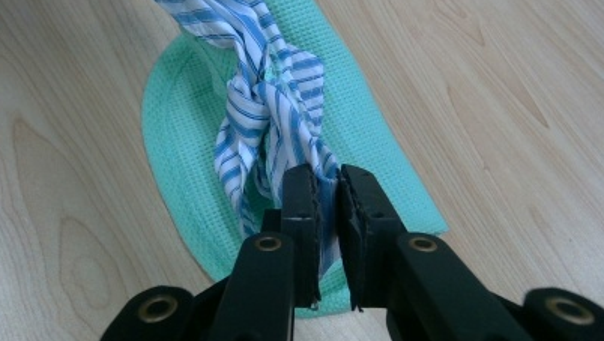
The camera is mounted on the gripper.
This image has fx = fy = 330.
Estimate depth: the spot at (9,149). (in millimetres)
It's 153 millimetres away.
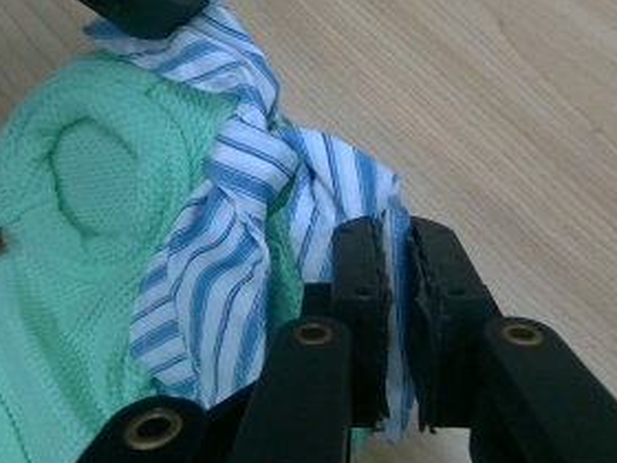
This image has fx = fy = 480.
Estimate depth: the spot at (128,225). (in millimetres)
It's 148 millimetres away.
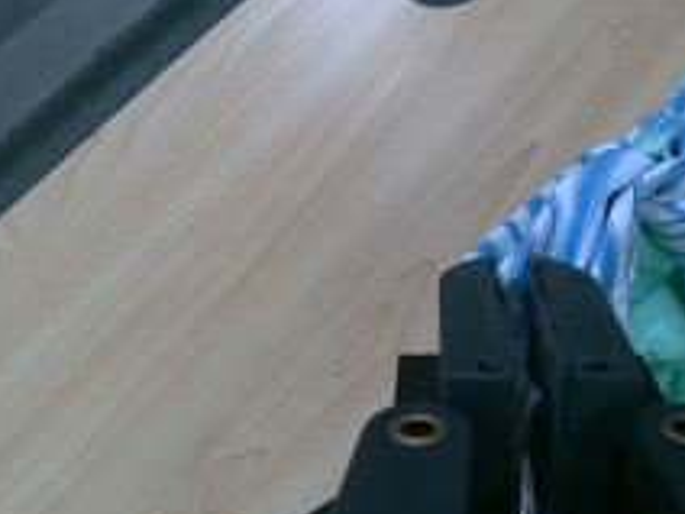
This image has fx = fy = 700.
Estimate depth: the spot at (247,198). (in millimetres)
It's 327 millimetres away.
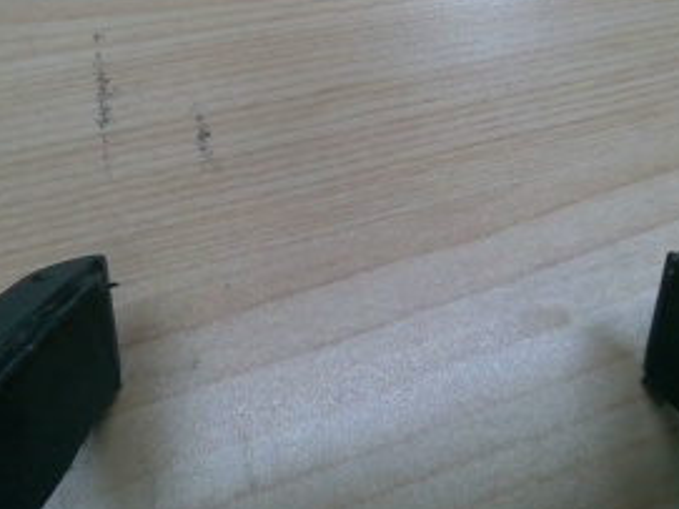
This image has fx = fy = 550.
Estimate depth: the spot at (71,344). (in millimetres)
It's 71 millimetres away.
